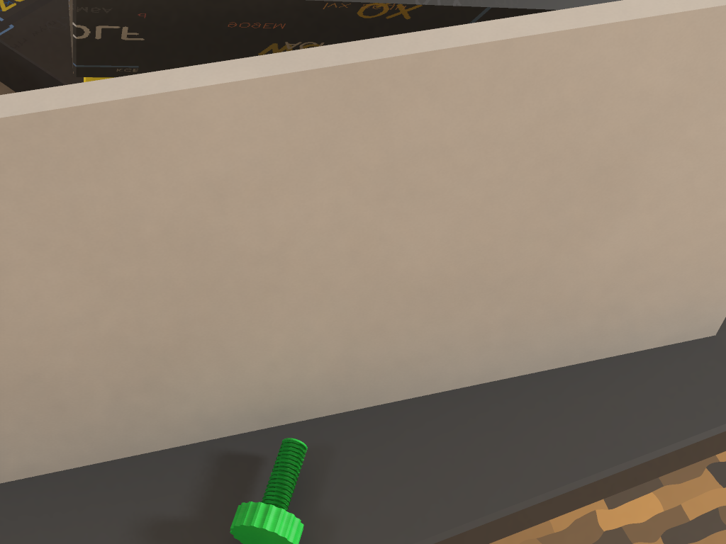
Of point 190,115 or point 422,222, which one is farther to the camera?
point 422,222

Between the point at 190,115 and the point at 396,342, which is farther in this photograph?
the point at 396,342

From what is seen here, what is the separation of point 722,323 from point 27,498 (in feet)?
0.915

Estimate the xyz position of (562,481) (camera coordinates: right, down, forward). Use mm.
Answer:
(74, 78, 324)

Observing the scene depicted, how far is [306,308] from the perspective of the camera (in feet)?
0.929

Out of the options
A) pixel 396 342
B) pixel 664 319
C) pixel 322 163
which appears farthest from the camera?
pixel 664 319

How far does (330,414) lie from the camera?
0.342 meters

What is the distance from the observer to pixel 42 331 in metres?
0.262

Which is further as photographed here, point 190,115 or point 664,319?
point 664,319

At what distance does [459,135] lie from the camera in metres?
0.237

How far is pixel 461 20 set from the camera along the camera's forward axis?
0.827ft

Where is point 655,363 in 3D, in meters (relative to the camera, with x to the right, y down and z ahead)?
(0.119, 0.037, 0.355)

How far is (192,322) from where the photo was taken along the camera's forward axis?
275 mm

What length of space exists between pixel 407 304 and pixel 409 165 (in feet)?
0.218

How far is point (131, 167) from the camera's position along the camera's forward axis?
21.9 cm

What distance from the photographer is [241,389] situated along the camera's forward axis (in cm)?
31.3

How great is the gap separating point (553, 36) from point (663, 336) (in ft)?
0.580

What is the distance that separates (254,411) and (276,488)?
0.107 ft

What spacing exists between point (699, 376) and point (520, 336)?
8.1 cm

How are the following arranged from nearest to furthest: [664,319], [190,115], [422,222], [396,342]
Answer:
[190,115]
[422,222]
[396,342]
[664,319]

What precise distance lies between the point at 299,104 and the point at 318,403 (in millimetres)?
149

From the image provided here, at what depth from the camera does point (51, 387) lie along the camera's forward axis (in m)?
0.286

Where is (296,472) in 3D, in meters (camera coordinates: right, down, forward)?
(-0.024, 0.072, 0.313)
